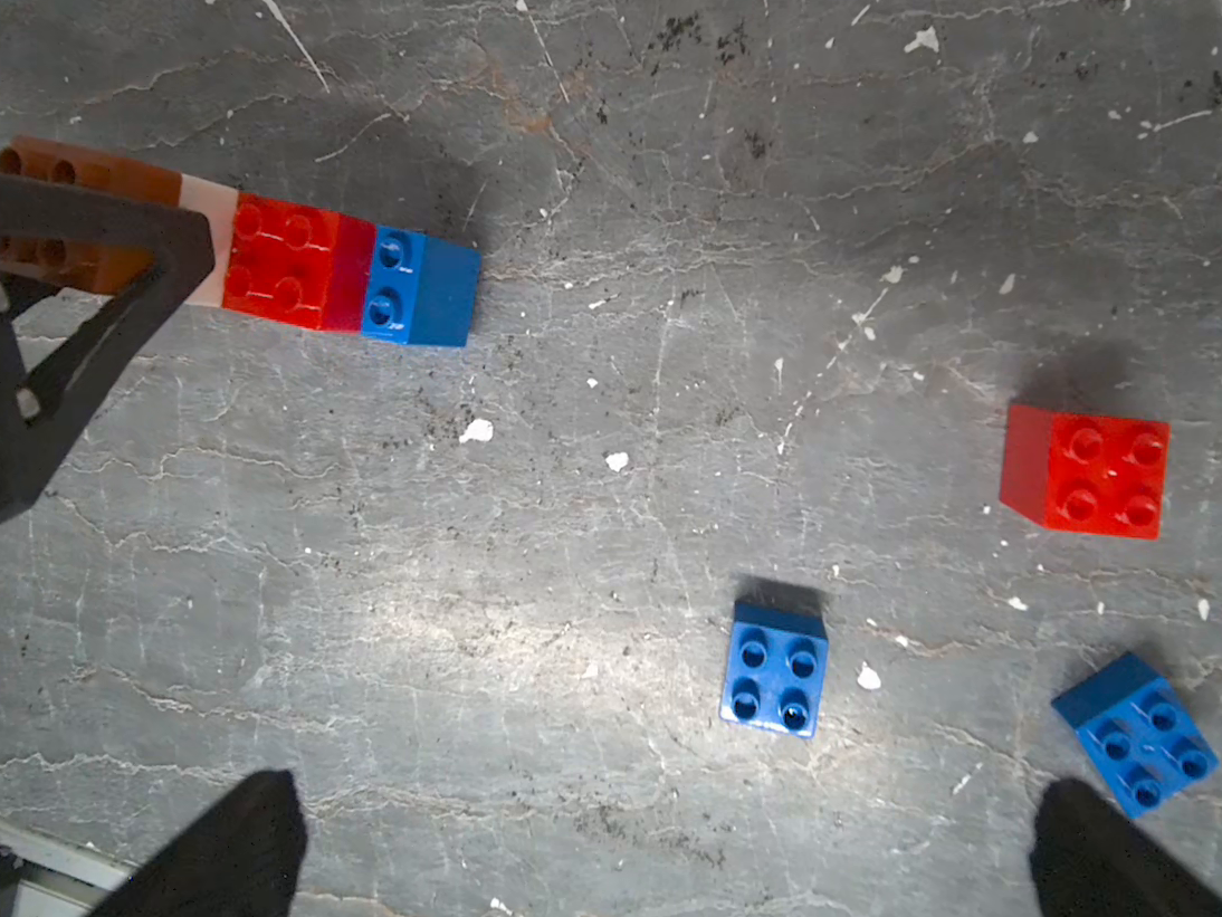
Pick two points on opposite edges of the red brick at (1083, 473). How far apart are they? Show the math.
Real size: about 3.1 cm
Edge pixels: (1077, 533), (1090, 416)
Apparent size = sqrt((1090 - 1077)^2 + (533 - 416)^2) = 118 px
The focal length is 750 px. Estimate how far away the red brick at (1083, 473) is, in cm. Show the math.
Depth = focal length * real size / apparent size = 750 * 3.1 / 118 = 19.7 cm
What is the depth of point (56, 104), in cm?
28.4
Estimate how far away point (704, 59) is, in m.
0.260
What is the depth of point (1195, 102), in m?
0.244
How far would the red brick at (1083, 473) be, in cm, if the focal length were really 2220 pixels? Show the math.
Depth = focal length * real size / apparent size = 2220 * 3.1 / 118 = 58.3 cm
